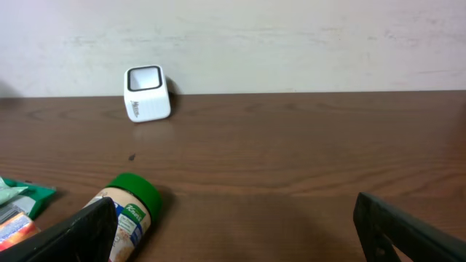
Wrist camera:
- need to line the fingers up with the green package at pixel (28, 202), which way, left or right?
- From what I can see, left.
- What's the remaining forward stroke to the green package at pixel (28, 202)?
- Estimated 159 mm.
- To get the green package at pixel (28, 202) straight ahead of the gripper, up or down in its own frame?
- Shift down.
